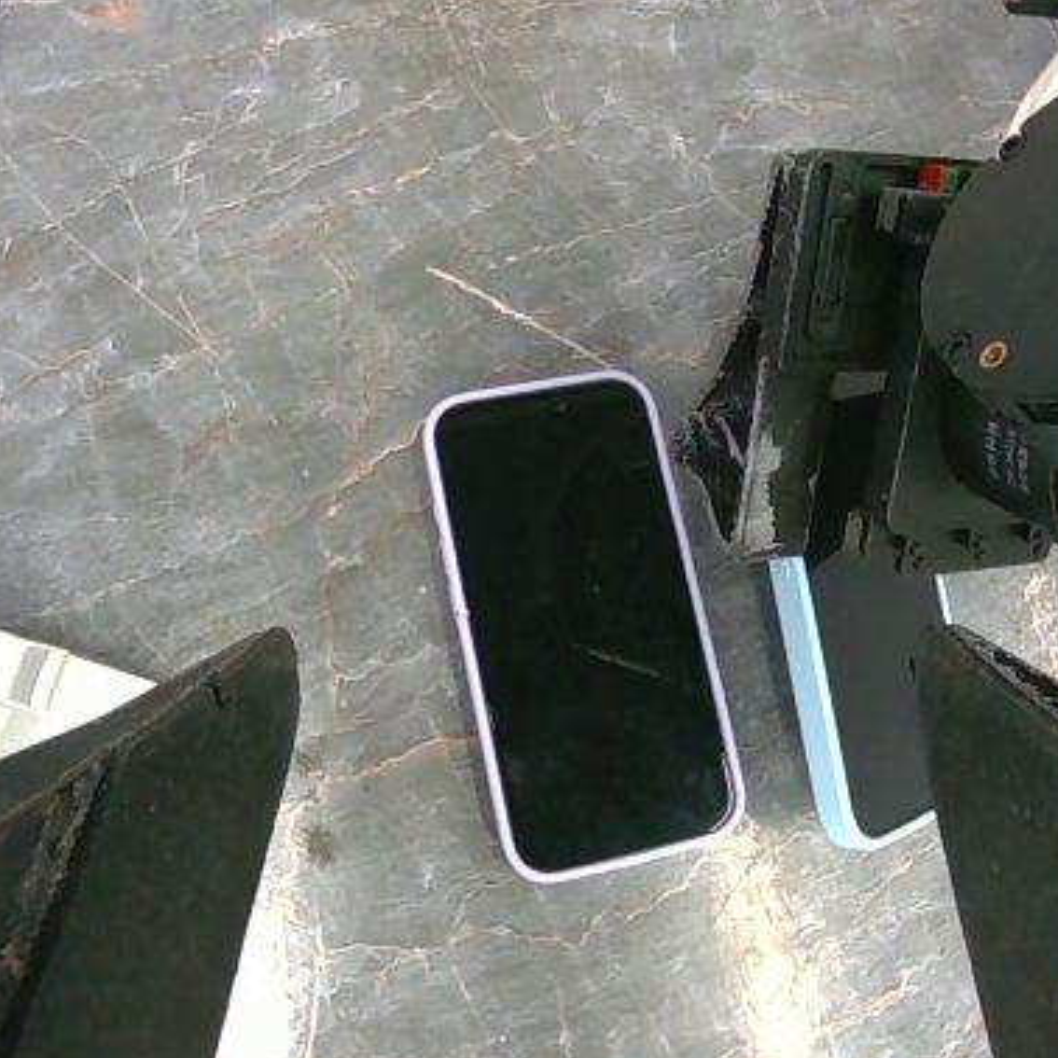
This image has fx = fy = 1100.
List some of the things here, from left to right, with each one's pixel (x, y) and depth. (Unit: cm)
black smartphone: [591, 673]; 33.4 cm
black smartphone: [855, 628]; 32.5 cm

